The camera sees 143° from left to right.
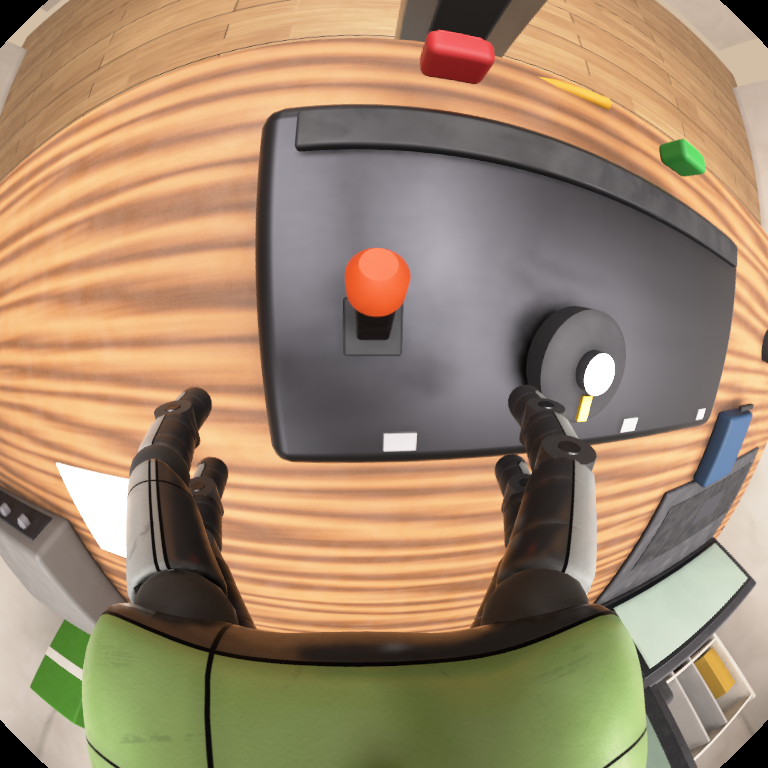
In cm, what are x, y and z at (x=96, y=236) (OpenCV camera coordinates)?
(-34.6, -17.7, 22.3)

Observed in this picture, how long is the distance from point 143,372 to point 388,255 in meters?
0.333

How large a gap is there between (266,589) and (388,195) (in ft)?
1.878

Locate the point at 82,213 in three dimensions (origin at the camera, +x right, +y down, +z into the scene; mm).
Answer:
(-379, -214, 207)

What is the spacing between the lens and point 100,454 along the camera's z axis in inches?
12.47

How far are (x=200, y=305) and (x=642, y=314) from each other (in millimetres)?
421

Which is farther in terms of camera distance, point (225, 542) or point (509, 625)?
point (225, 542)

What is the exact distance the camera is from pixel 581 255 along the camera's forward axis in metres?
0.181

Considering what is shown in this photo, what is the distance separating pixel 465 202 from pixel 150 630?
0.221 metres

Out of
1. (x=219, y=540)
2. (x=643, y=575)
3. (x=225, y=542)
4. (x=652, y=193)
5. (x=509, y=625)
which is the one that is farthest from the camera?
(x=643, y=575)

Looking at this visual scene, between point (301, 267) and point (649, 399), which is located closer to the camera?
point (301, 267)

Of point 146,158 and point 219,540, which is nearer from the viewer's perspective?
point 219,540

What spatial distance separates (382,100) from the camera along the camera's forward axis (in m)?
0.212

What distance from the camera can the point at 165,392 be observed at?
0.295m

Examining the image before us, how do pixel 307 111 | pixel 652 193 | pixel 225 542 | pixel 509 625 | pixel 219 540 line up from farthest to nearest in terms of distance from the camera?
pixel 225 542, pixel 652 193, pixel 307 111, pixel 219 540, pixel 509 625

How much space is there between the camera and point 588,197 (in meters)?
0.165

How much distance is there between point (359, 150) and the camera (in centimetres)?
15.2

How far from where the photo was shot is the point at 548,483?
0.202ft

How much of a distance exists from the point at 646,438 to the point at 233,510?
0.643 m

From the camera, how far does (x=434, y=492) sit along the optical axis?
0.362 meters

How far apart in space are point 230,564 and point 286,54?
0.695 meters

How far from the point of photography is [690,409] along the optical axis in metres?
0.242

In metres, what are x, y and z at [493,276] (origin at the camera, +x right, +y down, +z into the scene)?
(0.072, -0.070, 0.184)
